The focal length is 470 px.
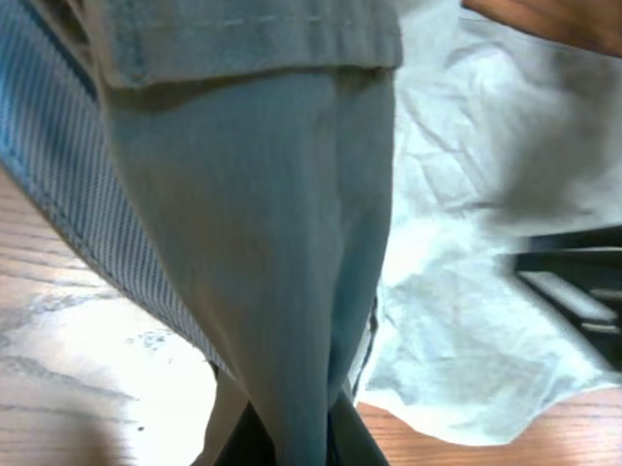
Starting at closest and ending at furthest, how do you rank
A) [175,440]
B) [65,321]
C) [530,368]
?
[65,321], [175,440], [530,368]

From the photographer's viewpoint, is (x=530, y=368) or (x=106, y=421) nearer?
(x=106, y=421)

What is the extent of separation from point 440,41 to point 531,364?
25.2 cm

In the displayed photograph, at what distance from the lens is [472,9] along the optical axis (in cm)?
30.4

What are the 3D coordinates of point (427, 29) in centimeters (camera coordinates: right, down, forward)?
(6.6, -11.4, 26.7)

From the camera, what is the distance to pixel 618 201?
367 mm

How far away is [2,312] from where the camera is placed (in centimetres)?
25.6

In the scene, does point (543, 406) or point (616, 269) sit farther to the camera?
point (543, 406)

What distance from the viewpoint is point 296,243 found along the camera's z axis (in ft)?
0.249

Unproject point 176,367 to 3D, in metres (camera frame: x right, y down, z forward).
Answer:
(-0.085, 0.085, 0.292)

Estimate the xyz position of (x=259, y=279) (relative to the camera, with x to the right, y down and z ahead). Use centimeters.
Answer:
(-0.9, 0.8, 7.6)

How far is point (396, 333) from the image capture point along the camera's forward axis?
32.9 cm

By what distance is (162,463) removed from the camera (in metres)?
0.302

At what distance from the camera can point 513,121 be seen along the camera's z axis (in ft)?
1.072

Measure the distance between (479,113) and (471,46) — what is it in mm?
43

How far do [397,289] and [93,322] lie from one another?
19.7 cm

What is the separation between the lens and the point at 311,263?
7.8cm

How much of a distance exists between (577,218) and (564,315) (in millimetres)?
127

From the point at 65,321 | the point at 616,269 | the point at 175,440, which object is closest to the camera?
the point at 616,269

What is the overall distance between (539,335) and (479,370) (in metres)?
0.054

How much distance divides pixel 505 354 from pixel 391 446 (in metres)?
0.112

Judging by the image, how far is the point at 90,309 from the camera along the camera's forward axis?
270 mm

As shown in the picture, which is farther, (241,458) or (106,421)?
(106,421)
